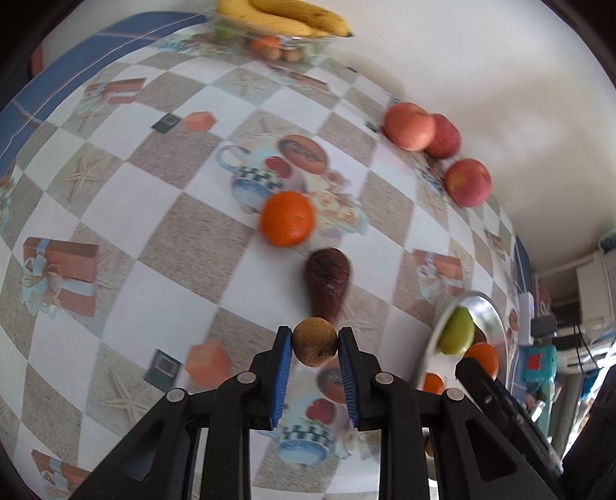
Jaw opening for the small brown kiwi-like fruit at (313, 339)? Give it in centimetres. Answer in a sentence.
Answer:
To fit around the small brown kiwi-like fruit at (313, 339), the fingers should spread 2.4 cm.
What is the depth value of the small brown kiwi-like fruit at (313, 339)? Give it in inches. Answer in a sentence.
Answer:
Seen from the camera, the small brown kiwi-like fruit at (313, 339) lies at a depth of 4.3 in.
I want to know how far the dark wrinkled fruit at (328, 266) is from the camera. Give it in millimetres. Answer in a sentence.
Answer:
The depth of the dark wrinkled fruit at (328, 266) is 154 mm.
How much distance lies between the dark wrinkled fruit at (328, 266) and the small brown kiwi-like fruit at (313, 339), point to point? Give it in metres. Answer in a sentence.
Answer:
The dark wrinkled fruit at (328, 266) and the small brown kiwi-like fruit at (313, 339) sit about 0.059 m from each other.
